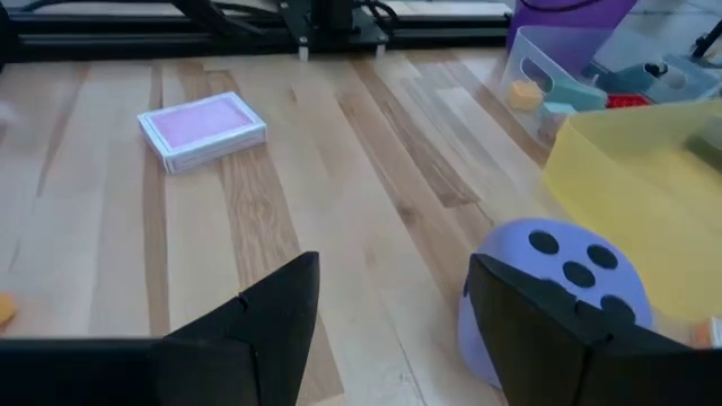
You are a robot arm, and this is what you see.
Q1. Looking at a transparency of this image from its reverse side, is the purple die at 549,248 to the right or left?
A: right
B: left
A1. B

Q2. If the true camera distance of the yellow brick at 525,91 were mistakenly recorded as the distance of the purple die at 549,248, would the recorded value for the purple die at 549,248 be too low or too high?
A: too high
B: too low
A2. A

Q3. From the camera's view, is it false that the purple die at 549,248 is to the right of the gripper?
A: no
B: yes
A3. A

Q4. With respect to the yellow brick at 525,91, does a leftward slide of the gripper in the camera image move it away from it or toward it?
A: toward it
B: away from it
A4. B

